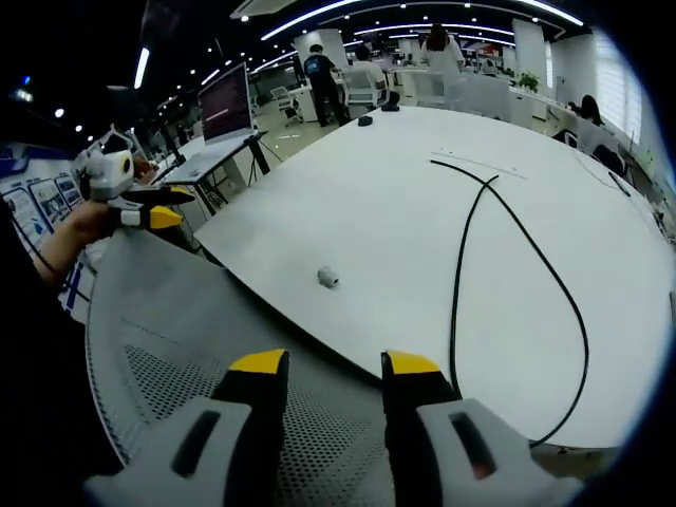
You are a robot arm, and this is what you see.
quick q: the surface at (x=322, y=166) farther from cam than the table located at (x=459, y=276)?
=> yes
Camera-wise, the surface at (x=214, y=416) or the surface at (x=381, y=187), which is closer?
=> the surface at (x=214, y=416)
